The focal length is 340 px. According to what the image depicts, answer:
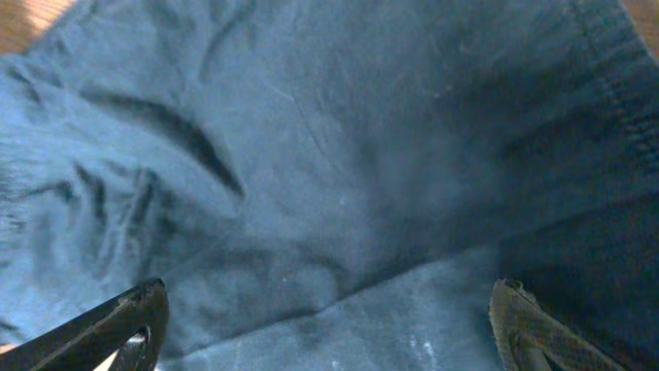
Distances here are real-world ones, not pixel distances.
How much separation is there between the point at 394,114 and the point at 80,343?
0.141m

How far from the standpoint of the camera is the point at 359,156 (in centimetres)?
16.9

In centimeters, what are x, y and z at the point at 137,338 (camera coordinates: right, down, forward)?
(-4.7, 3.8, 8.2)

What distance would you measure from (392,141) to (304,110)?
50mm

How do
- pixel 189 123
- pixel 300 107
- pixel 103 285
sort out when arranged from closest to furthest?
1. pixel 300 107
2. pixel 189 123
3. pixel 103 285

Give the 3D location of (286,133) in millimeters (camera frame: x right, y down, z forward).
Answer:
(-22, -28, 183)

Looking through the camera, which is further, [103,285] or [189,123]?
[103,285]

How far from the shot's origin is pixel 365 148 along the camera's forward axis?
6.60 inches

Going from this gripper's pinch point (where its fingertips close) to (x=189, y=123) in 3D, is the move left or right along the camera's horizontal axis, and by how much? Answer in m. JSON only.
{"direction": "left", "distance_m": 0.083}

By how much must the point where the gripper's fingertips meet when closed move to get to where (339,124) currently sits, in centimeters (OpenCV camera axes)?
(0.7, -6.5, 7.7)

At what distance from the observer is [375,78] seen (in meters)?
0.163

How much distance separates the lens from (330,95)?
0.172m

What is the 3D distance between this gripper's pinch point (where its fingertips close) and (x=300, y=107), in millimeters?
113

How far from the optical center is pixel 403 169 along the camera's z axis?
6.34 inches

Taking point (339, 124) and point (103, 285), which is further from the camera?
point (103, 285)

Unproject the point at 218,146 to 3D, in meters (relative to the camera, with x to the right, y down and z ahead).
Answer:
(-0.064, -0.022, 0.197)

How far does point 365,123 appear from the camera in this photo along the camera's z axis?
0.167 metres

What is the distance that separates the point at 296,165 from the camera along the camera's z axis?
18.2 cm

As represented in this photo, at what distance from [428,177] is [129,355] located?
130 millimetres

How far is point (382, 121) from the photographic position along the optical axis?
0.535 ft

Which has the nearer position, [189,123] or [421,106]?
[421,106]

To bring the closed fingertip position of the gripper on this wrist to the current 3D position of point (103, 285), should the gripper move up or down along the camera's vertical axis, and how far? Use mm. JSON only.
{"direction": "down", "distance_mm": 42}

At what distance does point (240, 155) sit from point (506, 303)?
0.493ft

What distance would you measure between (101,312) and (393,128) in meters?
0.133

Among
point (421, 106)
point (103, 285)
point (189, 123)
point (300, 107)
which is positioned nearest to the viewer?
point (421, 106)

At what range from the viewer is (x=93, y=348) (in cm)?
6.4
